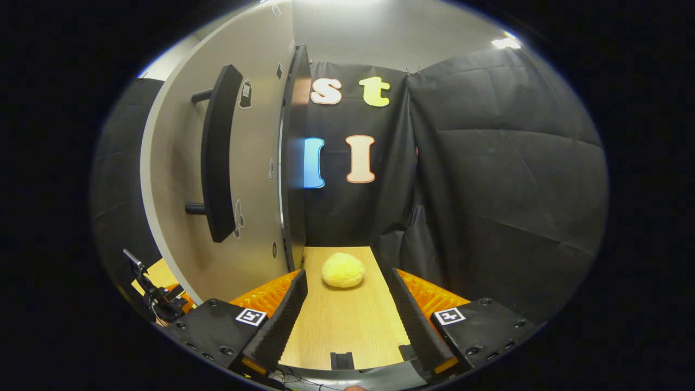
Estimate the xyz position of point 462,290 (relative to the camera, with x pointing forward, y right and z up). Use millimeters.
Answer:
(527, 485, -441)

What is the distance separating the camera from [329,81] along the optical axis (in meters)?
0.81

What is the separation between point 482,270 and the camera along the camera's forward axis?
0.46 meters

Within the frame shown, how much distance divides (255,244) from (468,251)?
2.346 ft

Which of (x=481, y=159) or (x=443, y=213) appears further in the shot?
(x=443, y=213)

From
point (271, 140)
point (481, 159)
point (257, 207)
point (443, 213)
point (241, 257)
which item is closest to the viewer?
point (241, 257)

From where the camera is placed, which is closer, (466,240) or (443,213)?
(466,240)

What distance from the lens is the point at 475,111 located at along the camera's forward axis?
0.47m

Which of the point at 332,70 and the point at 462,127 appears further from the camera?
the point at 332,70

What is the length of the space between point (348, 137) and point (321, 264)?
73.1cm

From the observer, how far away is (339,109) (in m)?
0.86

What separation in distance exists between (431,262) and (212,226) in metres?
0.95

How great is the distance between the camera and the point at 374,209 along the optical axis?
38.75 inches

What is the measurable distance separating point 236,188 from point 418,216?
3.027 feet

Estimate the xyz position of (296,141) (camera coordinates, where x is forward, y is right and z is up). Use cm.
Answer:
(46.4, -15.5, 19.2)

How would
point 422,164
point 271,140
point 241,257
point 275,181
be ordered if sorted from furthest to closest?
1. point 422,164
2. point 275,181
3. point 271,140
4. point 241,257

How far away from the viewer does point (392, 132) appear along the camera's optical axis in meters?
0.93

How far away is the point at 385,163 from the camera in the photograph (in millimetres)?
951

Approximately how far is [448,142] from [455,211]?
0.35 metres

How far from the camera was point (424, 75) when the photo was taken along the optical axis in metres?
0.71

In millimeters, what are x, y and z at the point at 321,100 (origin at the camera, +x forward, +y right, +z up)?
(811, -156, 628)

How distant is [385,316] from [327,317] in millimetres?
168

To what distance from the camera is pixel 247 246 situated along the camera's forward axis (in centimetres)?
19.2
